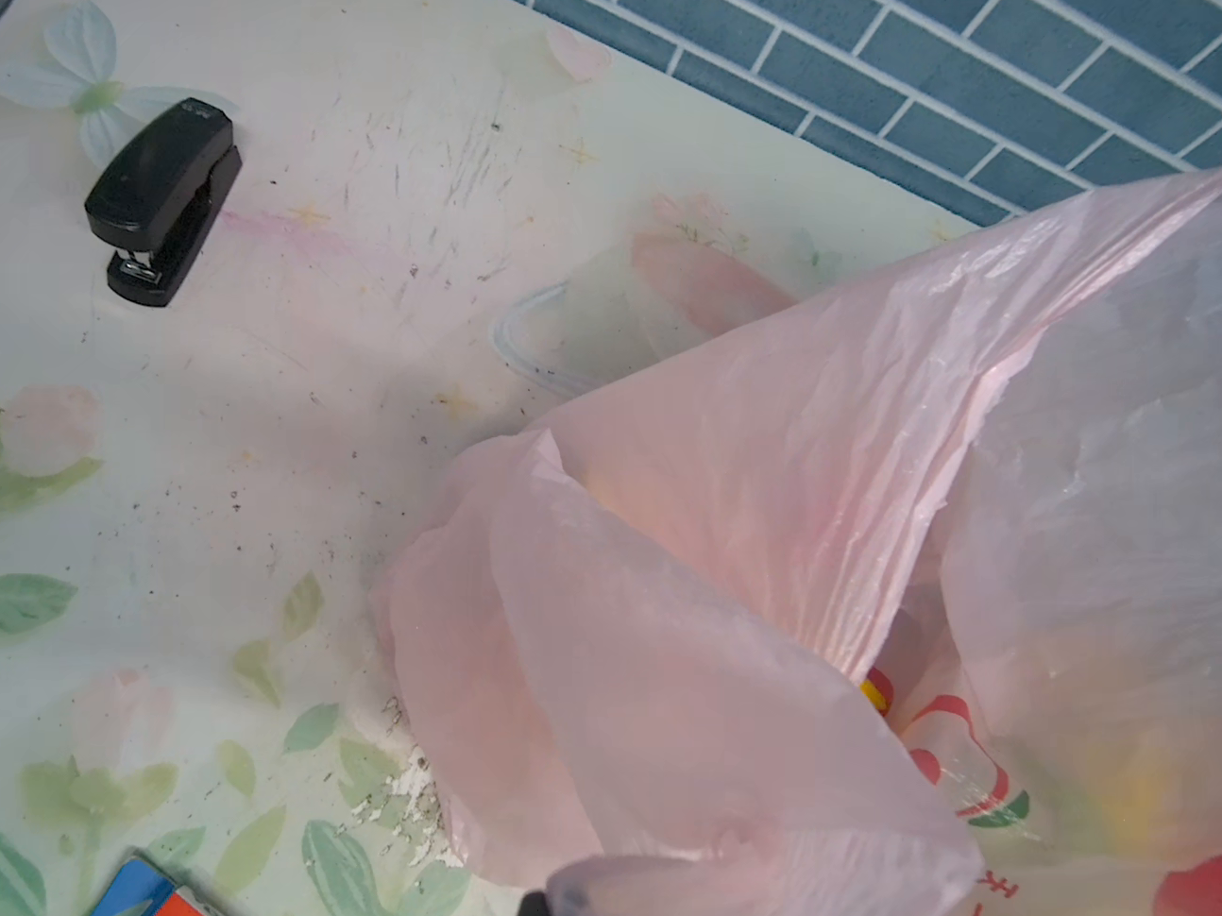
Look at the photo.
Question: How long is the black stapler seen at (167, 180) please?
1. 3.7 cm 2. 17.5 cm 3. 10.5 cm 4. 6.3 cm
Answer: 3. 10.5 cm

